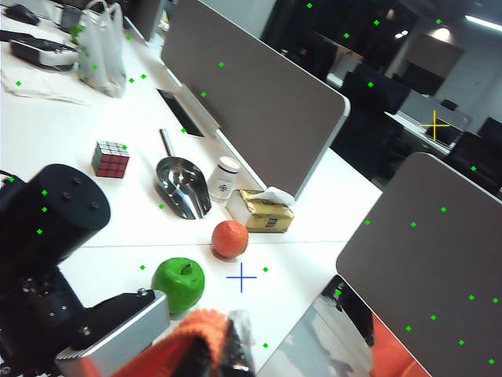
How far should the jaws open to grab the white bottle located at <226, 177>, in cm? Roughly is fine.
Roughly 6 cm.

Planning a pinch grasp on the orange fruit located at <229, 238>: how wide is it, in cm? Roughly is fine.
Roughly 7 cm.

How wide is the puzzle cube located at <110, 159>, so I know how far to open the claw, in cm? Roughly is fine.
Roughly 7 cm.

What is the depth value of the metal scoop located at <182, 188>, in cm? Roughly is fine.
Roughly 81 cm.

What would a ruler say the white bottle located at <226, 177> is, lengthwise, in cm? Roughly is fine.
Roughly 12 cm.

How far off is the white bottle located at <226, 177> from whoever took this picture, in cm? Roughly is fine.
Roughly 86 cm.

